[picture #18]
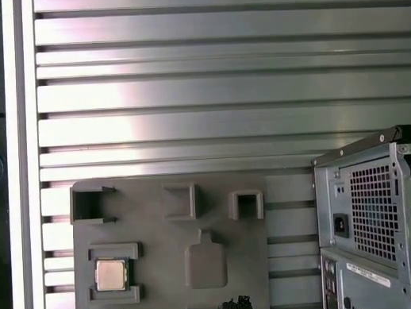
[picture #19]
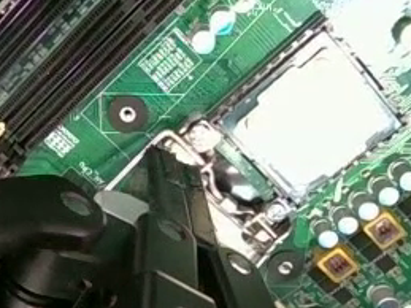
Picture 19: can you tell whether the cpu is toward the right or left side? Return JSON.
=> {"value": "right"}
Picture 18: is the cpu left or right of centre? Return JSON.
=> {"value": "left"}
